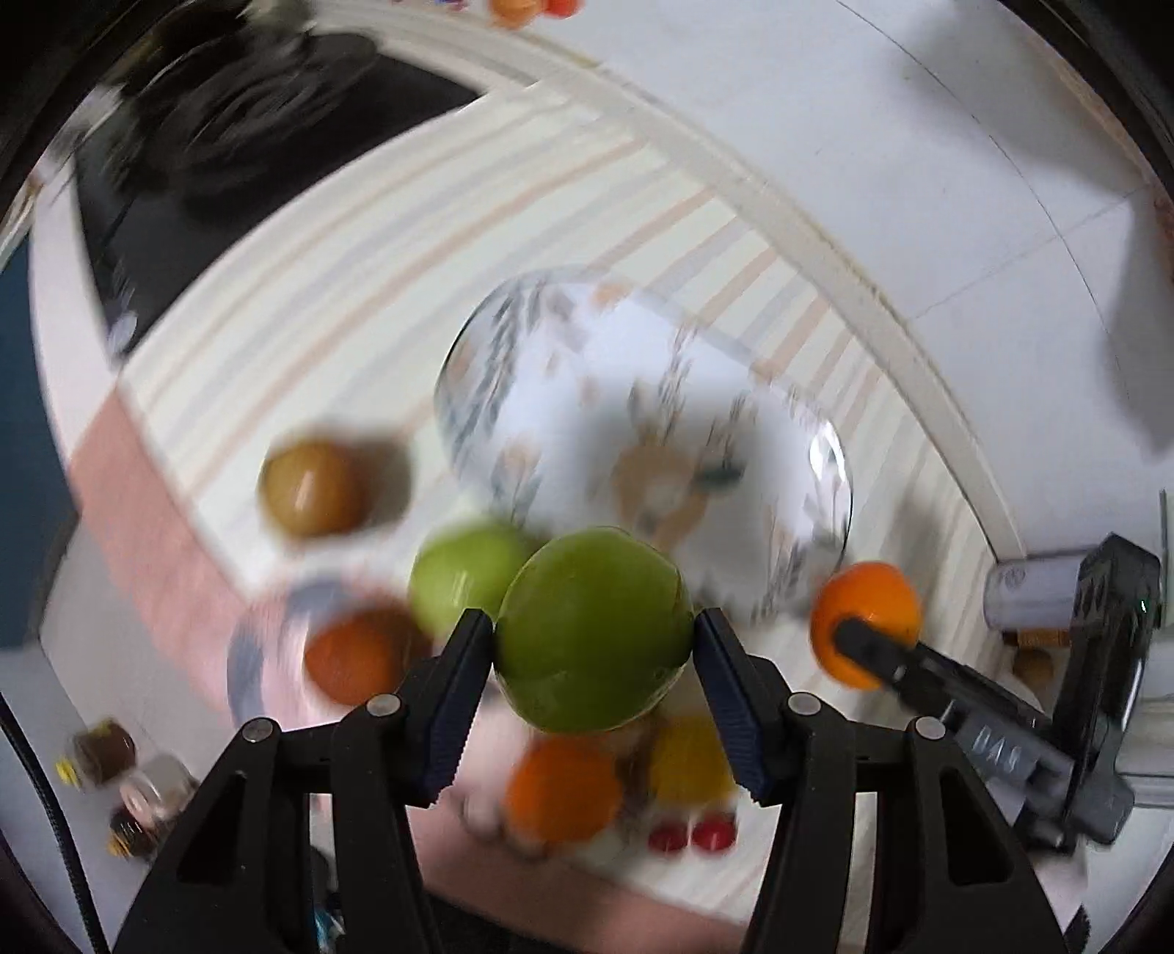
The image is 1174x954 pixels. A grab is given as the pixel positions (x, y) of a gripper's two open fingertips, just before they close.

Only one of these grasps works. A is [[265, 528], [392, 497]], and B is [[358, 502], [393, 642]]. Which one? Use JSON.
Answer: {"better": "A", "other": "finger_hits_object"}

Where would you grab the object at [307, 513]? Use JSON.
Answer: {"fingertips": [[293, 565], [355, 429]]}

